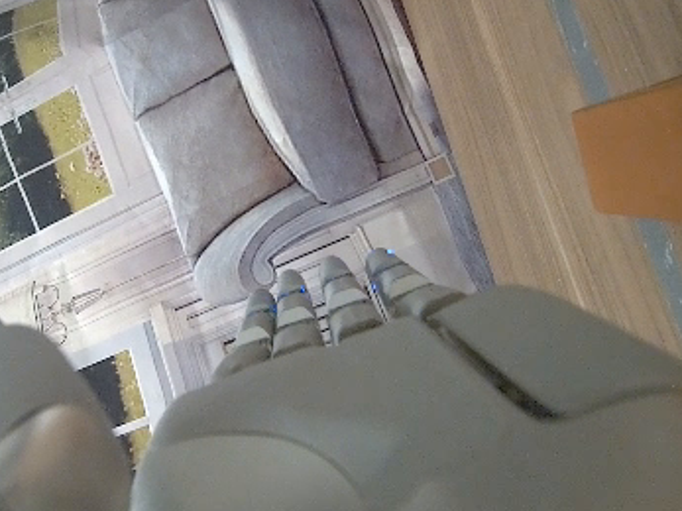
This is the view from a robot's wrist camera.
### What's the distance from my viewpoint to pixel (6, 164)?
approximately 518 mm

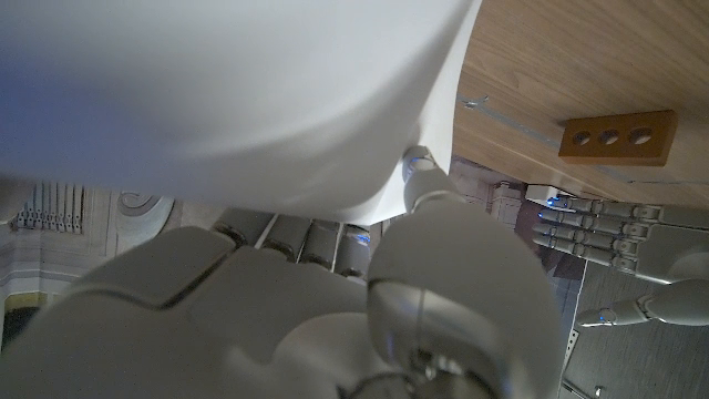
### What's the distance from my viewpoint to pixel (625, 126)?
approximately 319 mm

